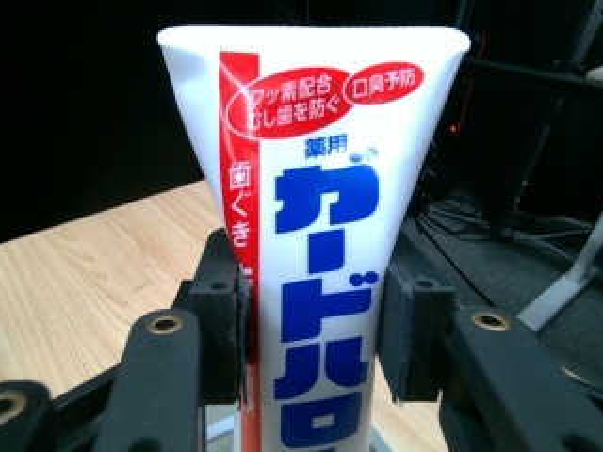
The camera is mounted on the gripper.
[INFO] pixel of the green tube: not in view
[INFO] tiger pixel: tiger not found
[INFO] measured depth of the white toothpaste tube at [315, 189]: 75 millimeters
